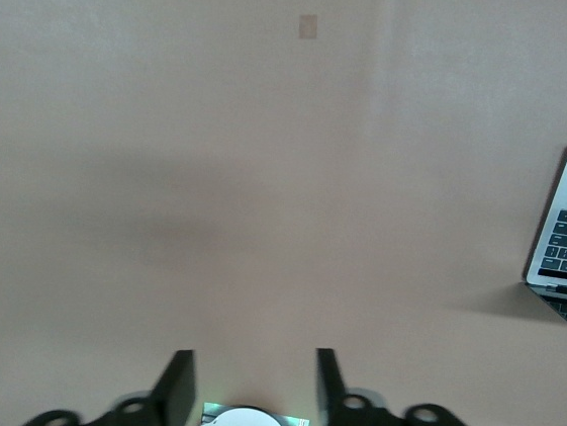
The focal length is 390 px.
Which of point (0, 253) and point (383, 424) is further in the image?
point (0, 253)

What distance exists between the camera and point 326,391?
0.124 metres

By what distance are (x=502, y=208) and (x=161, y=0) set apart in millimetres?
562

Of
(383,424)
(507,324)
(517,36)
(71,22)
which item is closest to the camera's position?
(383,424)

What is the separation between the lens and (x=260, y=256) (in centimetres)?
61.7

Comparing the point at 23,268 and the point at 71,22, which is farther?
the point at 23,268

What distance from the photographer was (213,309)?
64.7 cm

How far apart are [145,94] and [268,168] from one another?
0.207 m

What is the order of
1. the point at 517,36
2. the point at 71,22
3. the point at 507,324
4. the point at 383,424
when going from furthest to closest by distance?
the point at 507,324
the point at 71,22
the point at 517,36
the point at 383,424

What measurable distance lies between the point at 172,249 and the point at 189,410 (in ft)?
1.637

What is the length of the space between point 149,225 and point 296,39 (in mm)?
352

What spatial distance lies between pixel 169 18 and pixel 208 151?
0.185m

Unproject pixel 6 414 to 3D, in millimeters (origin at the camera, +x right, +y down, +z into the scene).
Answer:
(-540, 392, 744)

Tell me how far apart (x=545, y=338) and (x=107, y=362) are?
29.19 inches

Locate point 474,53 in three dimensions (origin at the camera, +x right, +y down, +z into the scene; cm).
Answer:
(25.2, -21.0, 51.9)

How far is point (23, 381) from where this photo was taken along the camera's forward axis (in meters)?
0.720

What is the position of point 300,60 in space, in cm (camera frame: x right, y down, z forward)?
(2.3, -20.8, 53.7)

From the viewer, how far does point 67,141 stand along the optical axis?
1.939 feet

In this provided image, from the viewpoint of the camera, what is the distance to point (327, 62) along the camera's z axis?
0.535 meters

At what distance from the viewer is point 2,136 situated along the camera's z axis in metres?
0.597

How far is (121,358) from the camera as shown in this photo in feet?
2.258

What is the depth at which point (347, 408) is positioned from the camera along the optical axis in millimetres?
111

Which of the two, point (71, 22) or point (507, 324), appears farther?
point (507, 324)
